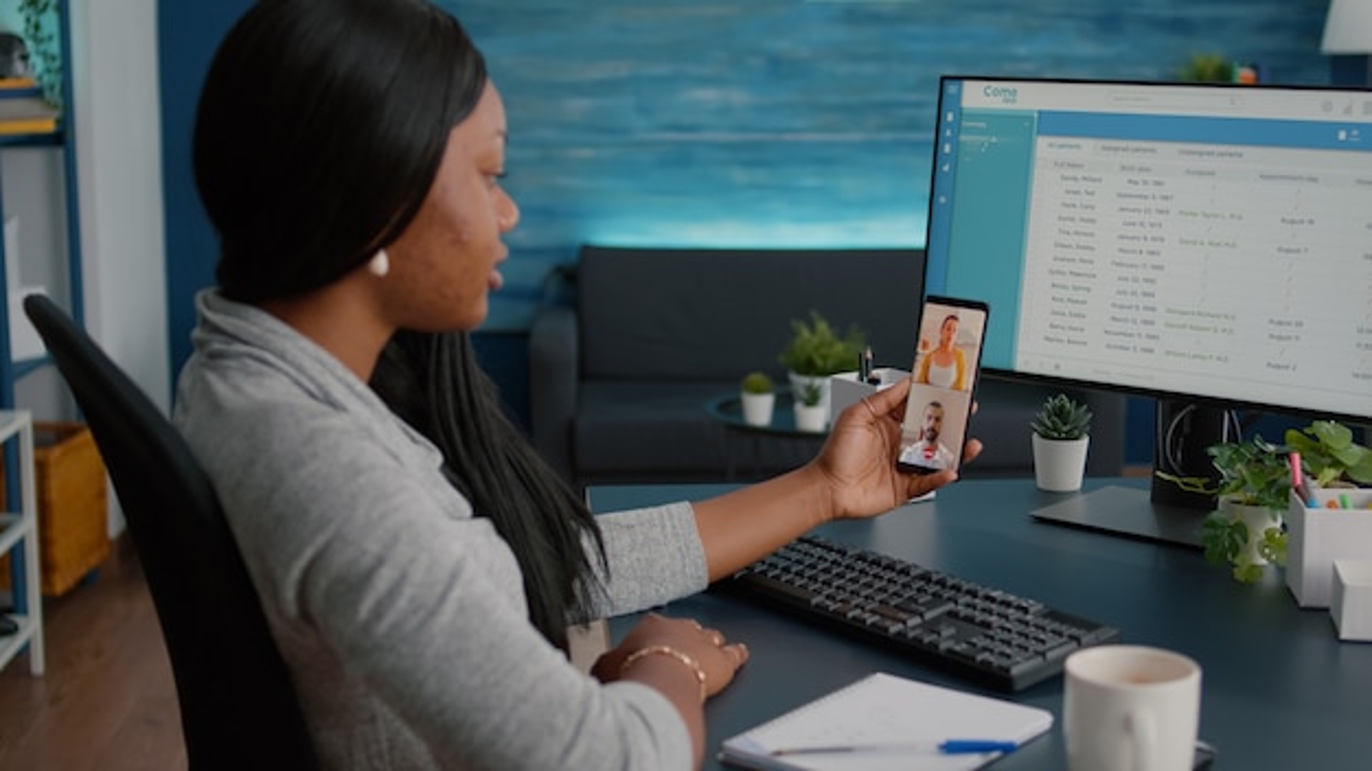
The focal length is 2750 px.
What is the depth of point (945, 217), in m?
2.507
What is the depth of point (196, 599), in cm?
179.9
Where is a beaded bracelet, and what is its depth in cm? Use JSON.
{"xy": [676, 656], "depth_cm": 199.2}
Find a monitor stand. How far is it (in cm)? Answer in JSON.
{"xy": [1162, 493], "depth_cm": 250.7}
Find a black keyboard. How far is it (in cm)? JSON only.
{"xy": [921, 612], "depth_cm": 210.2}
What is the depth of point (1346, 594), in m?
2.099
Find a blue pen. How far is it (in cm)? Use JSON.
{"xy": [908, 748], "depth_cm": 188.0}
